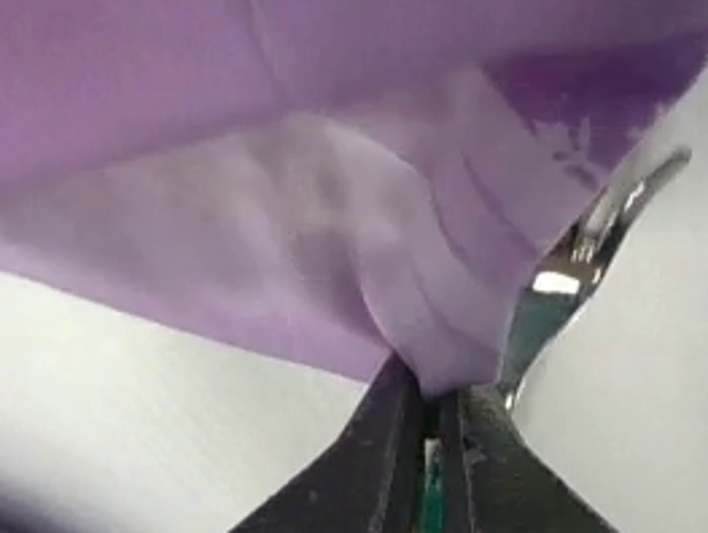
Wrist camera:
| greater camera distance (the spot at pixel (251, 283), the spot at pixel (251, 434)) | spot at pixel (251, 434) |
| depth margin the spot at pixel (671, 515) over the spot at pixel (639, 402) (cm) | 3 |
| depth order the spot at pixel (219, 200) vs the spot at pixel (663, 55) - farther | spot at pixel (219, 200) |
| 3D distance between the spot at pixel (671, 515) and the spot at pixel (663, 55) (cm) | 14 |
